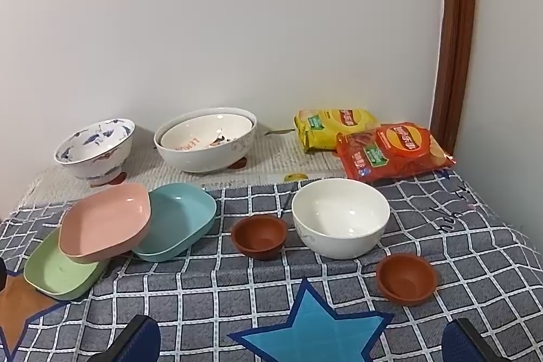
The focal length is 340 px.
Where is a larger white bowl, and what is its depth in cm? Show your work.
Position in the image: (341, 217)
Opposite edges: (293, 218), (388, 218)
Size in pixels = 388 - 293 = 95 px
True size ≈ 11.8 cm
Depth = focal length × true size / size in pixels = 340 × 11.8 / 95 = 42.2 cm
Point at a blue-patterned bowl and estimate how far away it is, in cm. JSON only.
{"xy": [97, 156], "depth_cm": 50.4}
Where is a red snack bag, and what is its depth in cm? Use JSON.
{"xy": [396, 151], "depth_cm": 53.4}
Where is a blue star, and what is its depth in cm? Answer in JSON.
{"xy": [317, 352], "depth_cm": 32.2}
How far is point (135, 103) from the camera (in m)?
0.626
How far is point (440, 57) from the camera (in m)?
0.663
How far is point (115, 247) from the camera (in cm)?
36.4
